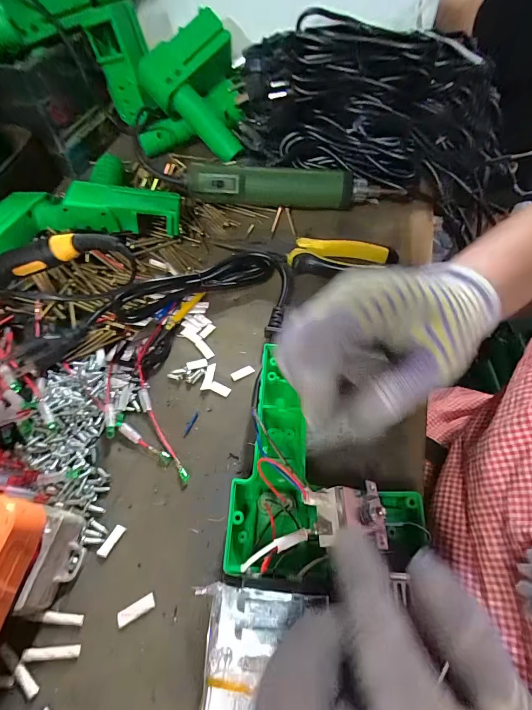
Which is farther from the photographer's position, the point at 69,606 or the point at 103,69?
the point at 103,69

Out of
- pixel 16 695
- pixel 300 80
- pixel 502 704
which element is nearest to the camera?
pixel 502 704

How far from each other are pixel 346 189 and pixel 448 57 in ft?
0.615

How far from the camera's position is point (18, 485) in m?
0.233

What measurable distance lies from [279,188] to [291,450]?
0.296m

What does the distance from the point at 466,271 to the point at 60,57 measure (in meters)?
0.479

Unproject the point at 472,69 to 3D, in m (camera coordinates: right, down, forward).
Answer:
(0.244, -0.336, 0.408)

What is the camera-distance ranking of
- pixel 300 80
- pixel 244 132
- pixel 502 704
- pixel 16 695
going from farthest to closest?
pixel 244 132 → pixel 300 80 → pixel 16 695 → pixel 502 704

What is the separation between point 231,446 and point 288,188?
0.954 feet

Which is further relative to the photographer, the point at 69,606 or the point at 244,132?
the point at 244,132

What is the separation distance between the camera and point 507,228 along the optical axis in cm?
27.7

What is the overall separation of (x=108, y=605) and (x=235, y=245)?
1.053 ft

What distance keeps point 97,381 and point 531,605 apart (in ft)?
1.037

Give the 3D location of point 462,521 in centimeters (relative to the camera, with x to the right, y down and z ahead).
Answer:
(13.9, 11.8, 24.5)

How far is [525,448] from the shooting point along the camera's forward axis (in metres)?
0.206

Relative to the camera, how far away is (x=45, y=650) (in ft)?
0.653

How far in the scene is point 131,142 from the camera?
1.518 feet

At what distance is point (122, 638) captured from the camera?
202mm

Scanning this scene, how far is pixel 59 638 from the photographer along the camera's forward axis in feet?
0.665

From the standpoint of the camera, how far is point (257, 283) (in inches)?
13.59

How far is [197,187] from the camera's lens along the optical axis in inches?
14.90

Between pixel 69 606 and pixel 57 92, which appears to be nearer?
pixel 69 606

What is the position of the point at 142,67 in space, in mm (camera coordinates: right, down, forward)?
(-145, -339, 408)
